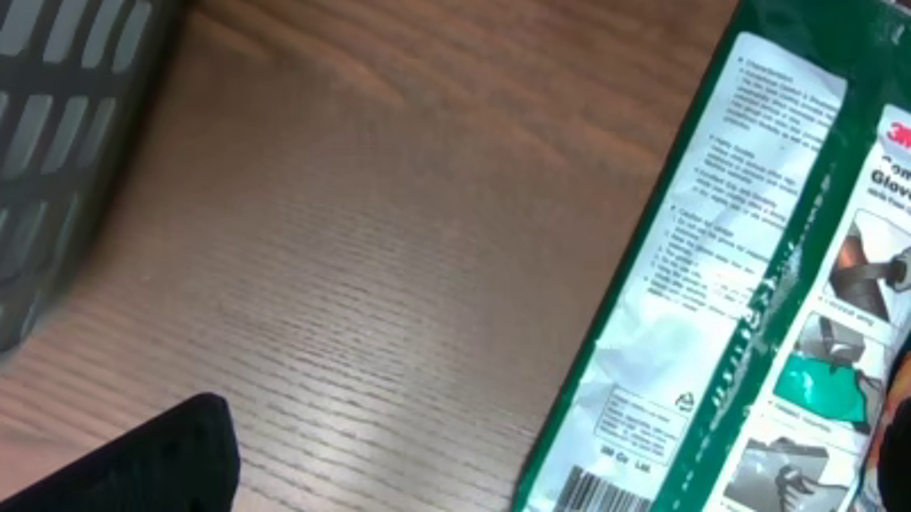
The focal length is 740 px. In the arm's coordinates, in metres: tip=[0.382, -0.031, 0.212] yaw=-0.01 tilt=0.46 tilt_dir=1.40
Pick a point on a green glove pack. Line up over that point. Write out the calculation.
Green glove pack: pixel (857, 118)
Going straight down, the gripper lands at: (508, 253)
Gap right in the picture ≈ 0.146 m
Gap up in the picture ≈ 0.058 m
Picture right, in the arm's axes = (cos(yaw), sin(yaw)) = (cos(-0.01), sin(-0.01)) = (1.000, -0.010)
Picture up, in the arm's axes = (-sin(yaw), cos(yaw)) = (0.010, 1.000)
Move = gap right × picture right + gap up × picture up = 0.146 × (1.000, -0.010) + 0.058 × (0.010, 1.000) = (0.147, 0.057) m
Goal = tip + move = (0.382, -0.031) + (0.147, 0.057) = (0.529, 0.026) m
Length of the move = √(0.147² + 0.057²) = 0.158 m
Already lined up (within 0.02 m)? 0.158 ≥ 0.02, so no
